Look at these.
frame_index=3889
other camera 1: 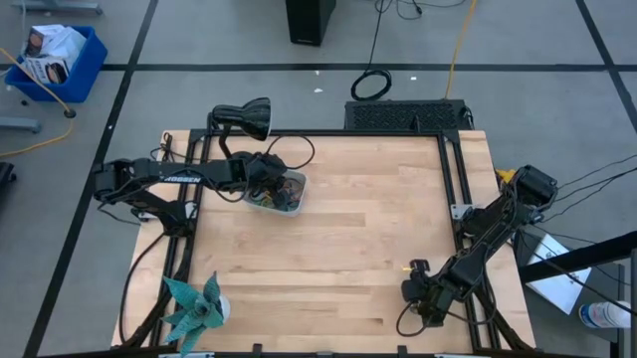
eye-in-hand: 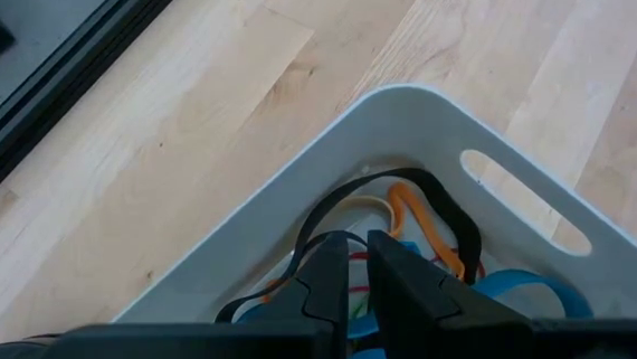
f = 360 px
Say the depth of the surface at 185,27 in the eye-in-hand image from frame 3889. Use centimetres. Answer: ~26.0 centimetres
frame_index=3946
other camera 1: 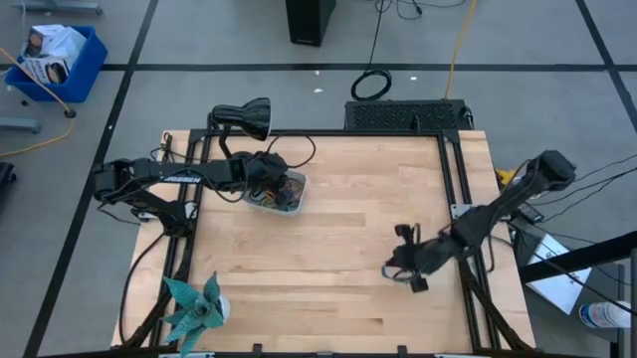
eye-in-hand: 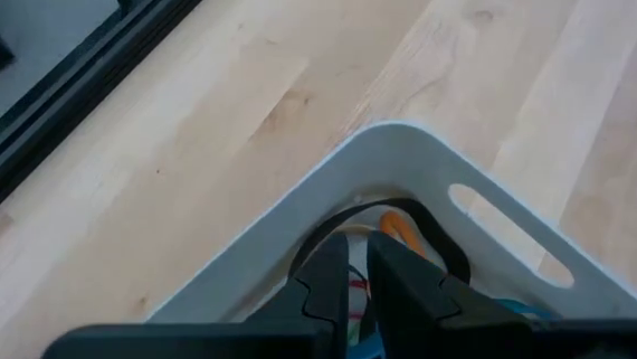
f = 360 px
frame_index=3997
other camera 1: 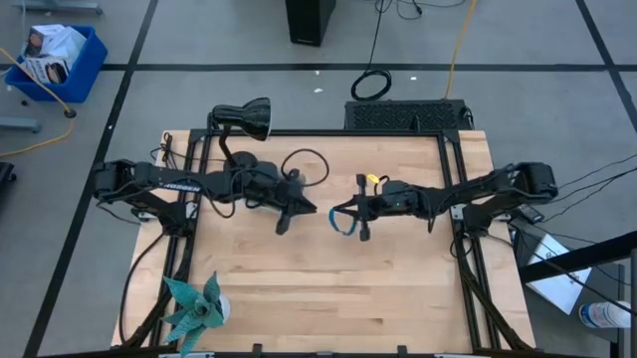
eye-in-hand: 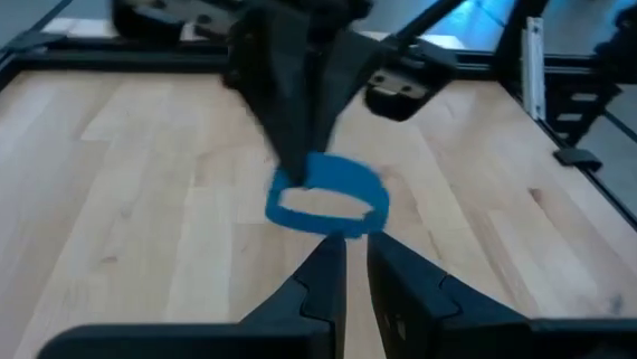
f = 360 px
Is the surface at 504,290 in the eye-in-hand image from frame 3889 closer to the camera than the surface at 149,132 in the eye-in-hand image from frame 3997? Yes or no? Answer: yes
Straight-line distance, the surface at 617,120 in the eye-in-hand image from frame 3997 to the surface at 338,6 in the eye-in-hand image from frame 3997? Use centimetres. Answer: ~269.2 centimetres
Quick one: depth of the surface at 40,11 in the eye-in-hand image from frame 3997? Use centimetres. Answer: ~252.9 centimetres
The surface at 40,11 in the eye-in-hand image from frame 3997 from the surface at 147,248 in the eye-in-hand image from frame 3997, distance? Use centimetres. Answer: ~312.1 centimetres
